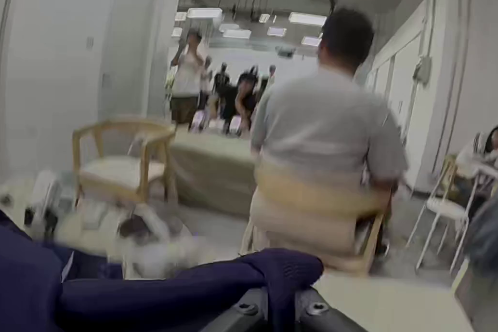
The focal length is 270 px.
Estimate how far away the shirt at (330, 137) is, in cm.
95.0
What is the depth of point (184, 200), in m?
2.071
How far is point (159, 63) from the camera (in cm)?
330.9
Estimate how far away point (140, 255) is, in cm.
62.3
